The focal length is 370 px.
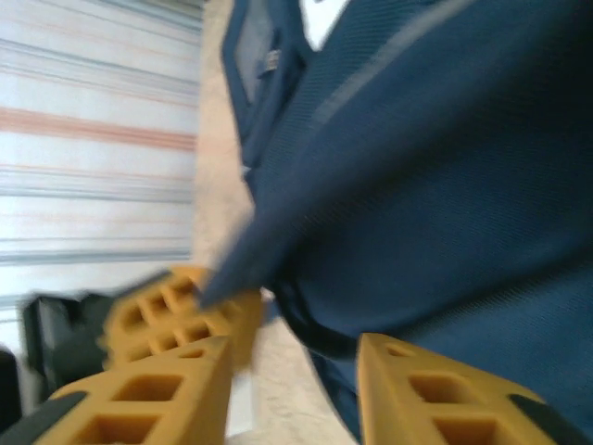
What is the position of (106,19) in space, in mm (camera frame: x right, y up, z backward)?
(-318, 338, -611)

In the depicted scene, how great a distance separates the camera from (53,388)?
151 mm

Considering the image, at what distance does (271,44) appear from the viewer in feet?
0.876

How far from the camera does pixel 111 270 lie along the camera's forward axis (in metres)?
0.671

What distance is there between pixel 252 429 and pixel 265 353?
114 mm

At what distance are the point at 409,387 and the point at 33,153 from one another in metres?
0.694

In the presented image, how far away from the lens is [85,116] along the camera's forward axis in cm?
61.6

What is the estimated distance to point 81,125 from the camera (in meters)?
0.614

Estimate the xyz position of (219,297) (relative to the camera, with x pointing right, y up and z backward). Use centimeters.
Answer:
(-3.0, -3.1, -14.5)

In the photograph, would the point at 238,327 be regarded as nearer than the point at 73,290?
Yes

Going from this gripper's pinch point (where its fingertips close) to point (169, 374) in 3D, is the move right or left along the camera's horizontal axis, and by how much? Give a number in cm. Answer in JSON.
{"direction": "left", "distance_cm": 2.6}

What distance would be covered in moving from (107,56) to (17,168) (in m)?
0.236

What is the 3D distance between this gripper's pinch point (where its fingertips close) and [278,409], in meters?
0.376

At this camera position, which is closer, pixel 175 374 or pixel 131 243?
pixel 175 374

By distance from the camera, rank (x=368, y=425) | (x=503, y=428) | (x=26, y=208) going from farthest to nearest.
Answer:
1. (x=26, y=208)
2. (x=368, y=425)
3. (x=503, y=428)

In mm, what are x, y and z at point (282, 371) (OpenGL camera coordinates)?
(-14, -172, -415)

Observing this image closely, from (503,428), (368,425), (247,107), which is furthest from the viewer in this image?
(247,107)

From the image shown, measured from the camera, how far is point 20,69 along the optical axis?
1.838 feet

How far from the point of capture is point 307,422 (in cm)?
37.2

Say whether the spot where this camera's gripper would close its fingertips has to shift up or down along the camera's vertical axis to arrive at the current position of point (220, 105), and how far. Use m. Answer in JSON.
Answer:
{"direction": "up", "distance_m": 0.216}

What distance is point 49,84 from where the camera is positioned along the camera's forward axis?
1.911 feet

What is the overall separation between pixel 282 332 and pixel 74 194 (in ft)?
1.488

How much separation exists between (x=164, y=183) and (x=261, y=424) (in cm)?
45.9

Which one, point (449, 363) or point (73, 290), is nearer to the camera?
point (449, 363)

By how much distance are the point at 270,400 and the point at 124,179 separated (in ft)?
1.520

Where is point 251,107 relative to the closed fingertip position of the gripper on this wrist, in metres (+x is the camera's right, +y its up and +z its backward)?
(-0.038, 0.133, -0.227)

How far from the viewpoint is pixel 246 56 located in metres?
0.331
